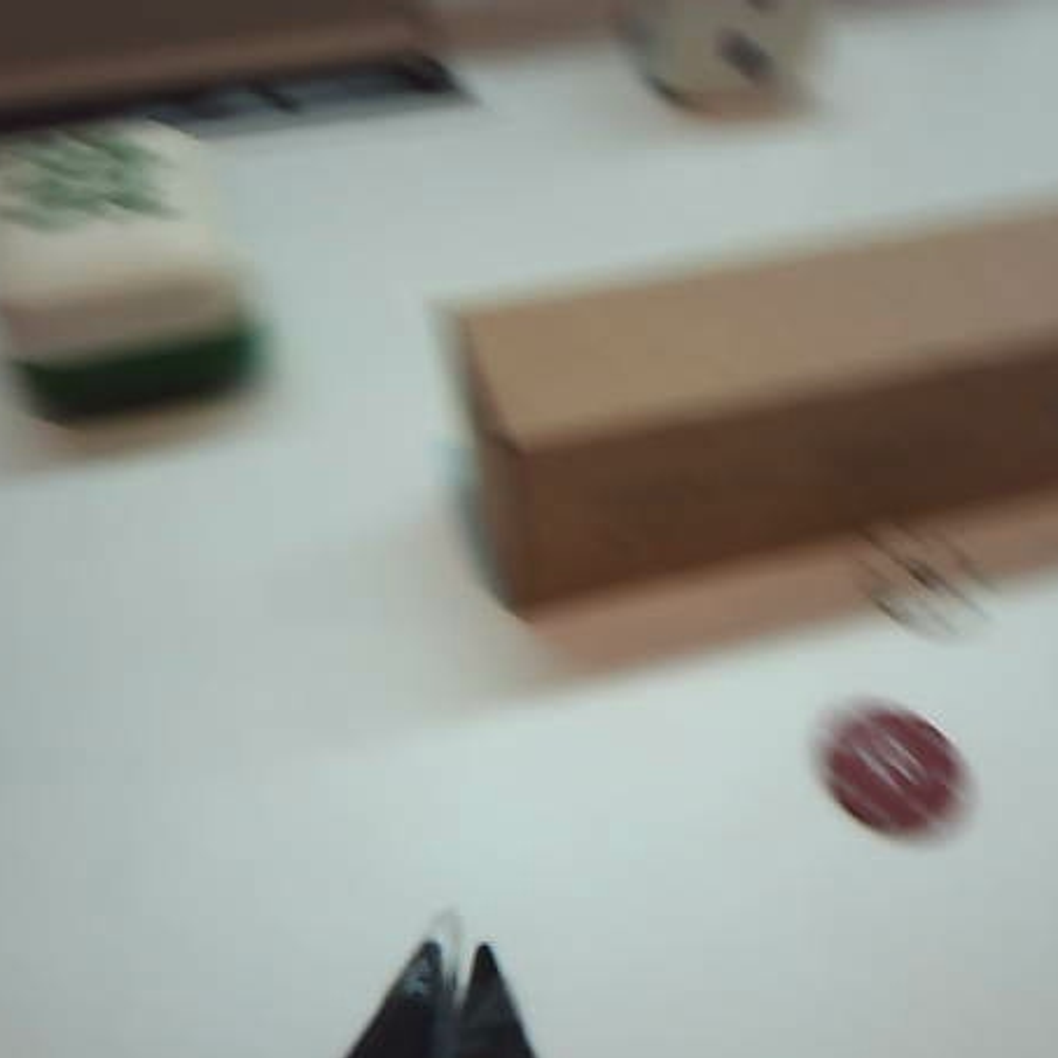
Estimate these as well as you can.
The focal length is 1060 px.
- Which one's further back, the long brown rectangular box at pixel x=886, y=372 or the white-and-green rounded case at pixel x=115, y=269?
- The white-and-green rounded case
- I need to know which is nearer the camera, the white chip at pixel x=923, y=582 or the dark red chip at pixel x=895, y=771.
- The dark red chip
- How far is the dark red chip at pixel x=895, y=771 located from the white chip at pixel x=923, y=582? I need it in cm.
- 7.1 cm
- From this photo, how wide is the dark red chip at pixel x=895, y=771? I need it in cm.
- 4.0 cm
